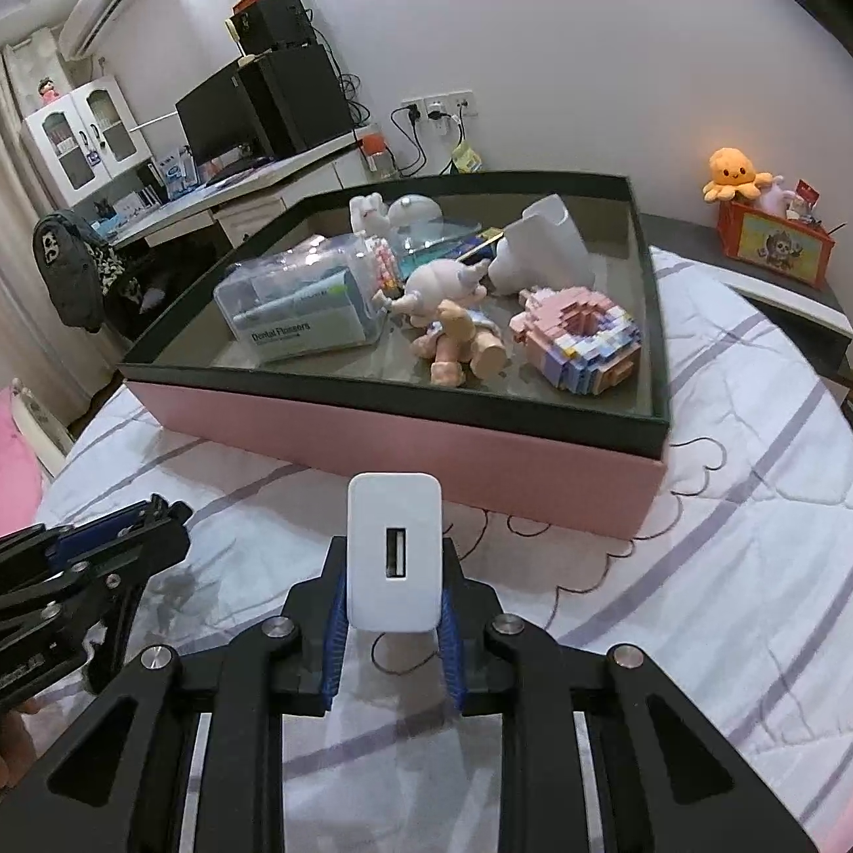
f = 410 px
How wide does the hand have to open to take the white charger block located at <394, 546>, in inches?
It measures about 1 inch.

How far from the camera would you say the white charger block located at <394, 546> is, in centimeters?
I'd say 10 centimeters.

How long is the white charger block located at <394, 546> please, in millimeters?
39 millimeters.

